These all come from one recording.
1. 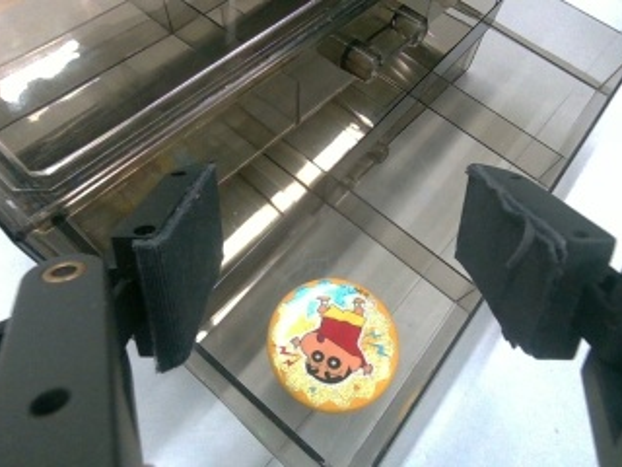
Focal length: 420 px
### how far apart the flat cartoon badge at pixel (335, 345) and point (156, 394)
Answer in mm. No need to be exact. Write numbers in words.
Seventy-eight millimetres.

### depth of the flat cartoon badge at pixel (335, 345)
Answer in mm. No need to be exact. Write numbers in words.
One hundred thirty-six millimetres.

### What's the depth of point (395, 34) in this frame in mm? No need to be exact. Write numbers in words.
One hundred thirty-nine millimetres.

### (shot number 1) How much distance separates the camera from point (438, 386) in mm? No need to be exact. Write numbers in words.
One hundred sixty-nine millimetres.

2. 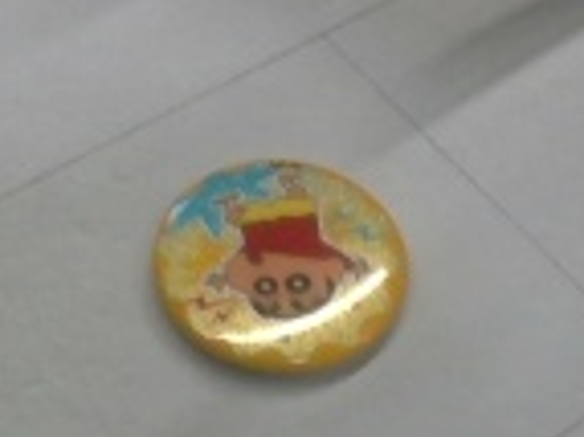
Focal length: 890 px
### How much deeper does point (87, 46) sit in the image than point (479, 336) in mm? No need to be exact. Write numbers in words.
Thirty-three millimetres.

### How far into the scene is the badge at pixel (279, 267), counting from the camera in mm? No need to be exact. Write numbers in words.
One hundred fifty millimetres.

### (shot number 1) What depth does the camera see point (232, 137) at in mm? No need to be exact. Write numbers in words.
One hundred twenty millimetres.

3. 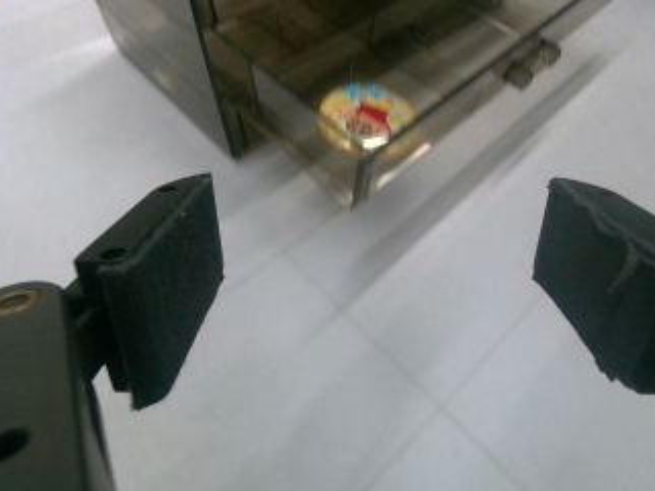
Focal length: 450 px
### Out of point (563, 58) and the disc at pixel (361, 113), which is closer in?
The disc at pixel (361, 113).

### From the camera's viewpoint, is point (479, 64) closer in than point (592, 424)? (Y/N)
N.

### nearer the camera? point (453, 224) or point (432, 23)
Point (453, 224).

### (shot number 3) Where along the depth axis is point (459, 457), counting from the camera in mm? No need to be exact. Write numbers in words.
One hundred fifty-two millimetres.

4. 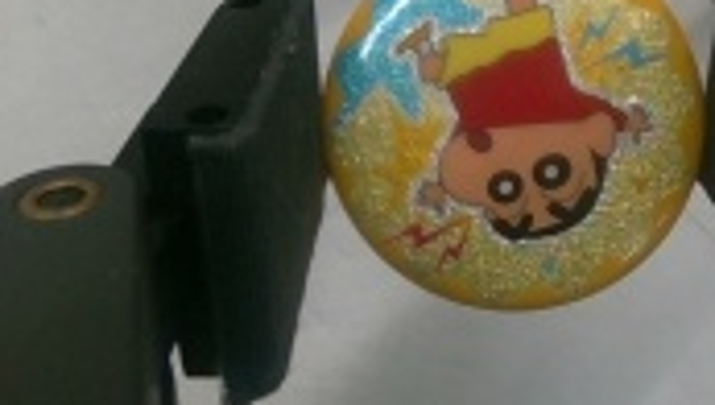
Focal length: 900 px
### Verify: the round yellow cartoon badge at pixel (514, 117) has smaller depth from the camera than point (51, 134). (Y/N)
Y.

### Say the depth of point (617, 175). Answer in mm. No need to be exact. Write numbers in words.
Ninety-two millimetres.

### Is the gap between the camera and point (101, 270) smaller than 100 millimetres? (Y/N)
Y.

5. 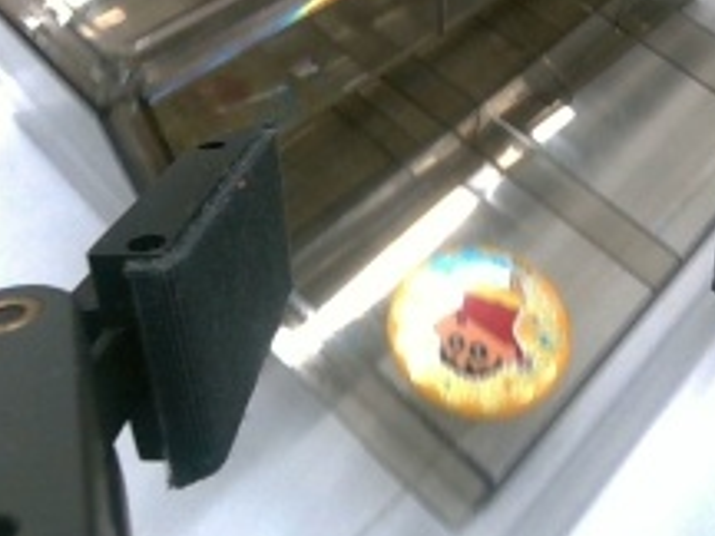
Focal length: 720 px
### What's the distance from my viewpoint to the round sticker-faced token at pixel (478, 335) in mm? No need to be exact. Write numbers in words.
One hundred sixty-six millimetres.

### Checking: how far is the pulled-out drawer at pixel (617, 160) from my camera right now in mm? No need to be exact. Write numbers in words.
Two hundred thirty-six millimetres.

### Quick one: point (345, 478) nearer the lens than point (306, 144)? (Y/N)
Y.

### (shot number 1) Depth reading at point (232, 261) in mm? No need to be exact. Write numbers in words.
One hundred ninety-one millimetres.

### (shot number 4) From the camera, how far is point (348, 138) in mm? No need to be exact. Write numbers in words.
Ninety-six millimetres.

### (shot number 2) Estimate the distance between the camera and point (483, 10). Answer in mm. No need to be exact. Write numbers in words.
One hundred ninety-nine millimetres.

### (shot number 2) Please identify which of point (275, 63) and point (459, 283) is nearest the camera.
Point (459, 283).

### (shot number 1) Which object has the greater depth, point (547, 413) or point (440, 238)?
Point (440, 238).

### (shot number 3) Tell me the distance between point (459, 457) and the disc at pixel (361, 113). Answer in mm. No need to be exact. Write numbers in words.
One hundred forty-one millimetres.

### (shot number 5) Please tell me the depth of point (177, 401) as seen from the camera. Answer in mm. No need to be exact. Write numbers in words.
Eighty-three millimetres.

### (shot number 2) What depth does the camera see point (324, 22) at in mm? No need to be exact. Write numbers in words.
One hundred ninety-four millimetres.

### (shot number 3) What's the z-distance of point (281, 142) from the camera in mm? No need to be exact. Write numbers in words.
One hundred ninety-two millimetres.

